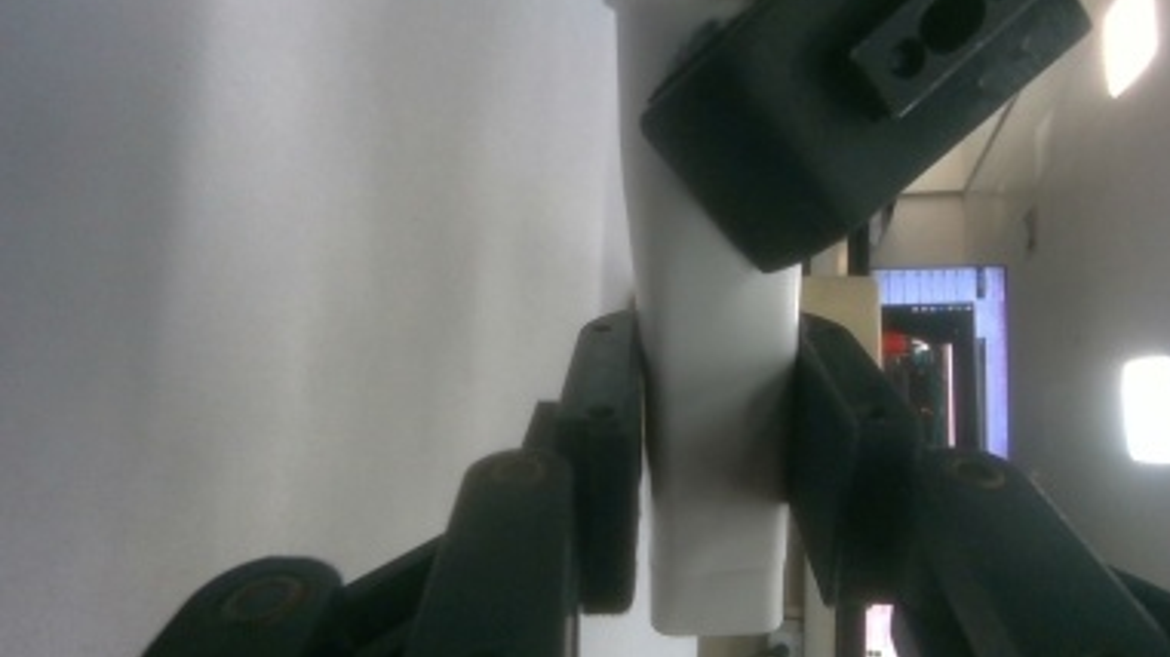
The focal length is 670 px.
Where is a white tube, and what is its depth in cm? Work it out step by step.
Position in the image: (717, 308)
Edges: (641, 307), (797, 296)
Size in the image = sqrt((797 - 641)^2 + (307 - 296)^2) = 156 px
Physical size ≈ 2.0 cm
Distance from the camera = focal length * physical size / size in the image = 670 * 2.0 / 156 = 8.6 cm
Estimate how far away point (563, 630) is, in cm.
5.0
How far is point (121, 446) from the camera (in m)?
0.091
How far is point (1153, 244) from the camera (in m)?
2.512
